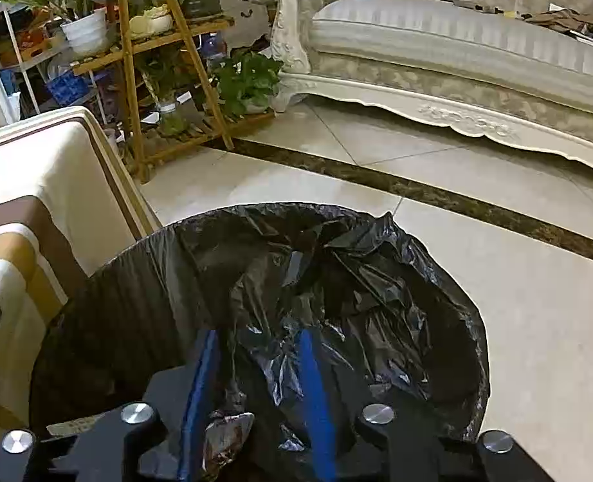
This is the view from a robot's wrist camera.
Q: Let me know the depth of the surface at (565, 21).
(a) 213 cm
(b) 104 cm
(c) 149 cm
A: (b)
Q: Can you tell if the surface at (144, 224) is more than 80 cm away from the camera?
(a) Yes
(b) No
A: (b)
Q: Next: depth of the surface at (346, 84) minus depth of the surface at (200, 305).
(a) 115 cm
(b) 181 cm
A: (a)
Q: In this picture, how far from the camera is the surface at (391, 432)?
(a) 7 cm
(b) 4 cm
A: (a)
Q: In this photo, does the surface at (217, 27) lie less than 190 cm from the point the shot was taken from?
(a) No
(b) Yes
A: (b)
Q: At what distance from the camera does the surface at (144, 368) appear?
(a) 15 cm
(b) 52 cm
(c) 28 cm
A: (c)
